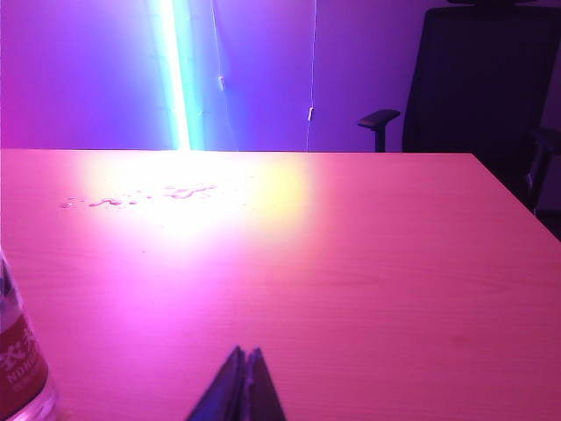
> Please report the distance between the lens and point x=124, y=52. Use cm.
176.5 centimeters
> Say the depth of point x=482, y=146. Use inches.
56.0 inches
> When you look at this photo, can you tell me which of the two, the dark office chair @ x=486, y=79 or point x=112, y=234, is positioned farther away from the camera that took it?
The dark office chair @ x=486, y=79
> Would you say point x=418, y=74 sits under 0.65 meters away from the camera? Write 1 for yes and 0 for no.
0
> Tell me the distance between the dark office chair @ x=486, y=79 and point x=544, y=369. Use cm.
131.0 centimeters
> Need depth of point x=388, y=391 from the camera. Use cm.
27.6 centimeters
